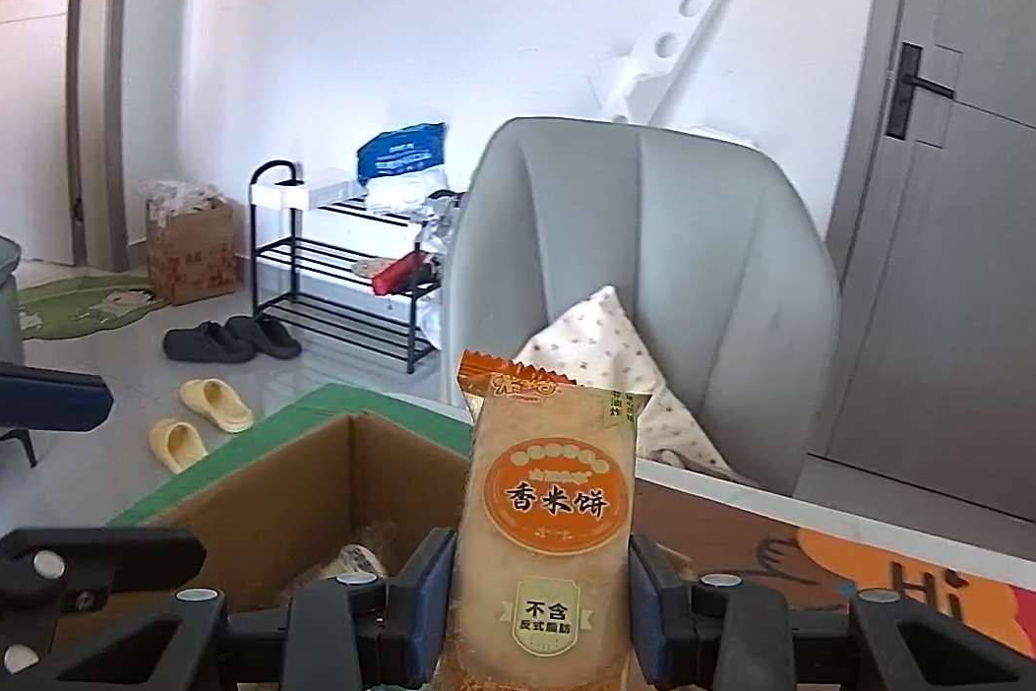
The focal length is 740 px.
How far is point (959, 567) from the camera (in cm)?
41.7
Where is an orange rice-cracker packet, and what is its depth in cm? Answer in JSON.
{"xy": [529, 674], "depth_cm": 11.4}
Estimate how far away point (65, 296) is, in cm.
231.3
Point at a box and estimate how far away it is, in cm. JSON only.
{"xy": [191, 252], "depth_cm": 233.4}
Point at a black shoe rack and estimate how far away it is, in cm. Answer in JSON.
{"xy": [295, 252], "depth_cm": 236.3}
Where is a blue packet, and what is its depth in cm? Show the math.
Location: (404, 150)
Endpoints: (357, 161), (444, 141)
Apparent span = sqrt((444 - 357)^2 + (161 - 141)^2) = 89 px
Real span: about 25.3 cm
Distance = focal length * real span / apparent span = 740 * 25.3 / 89 = 210.4 cm
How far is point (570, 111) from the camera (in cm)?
187.1
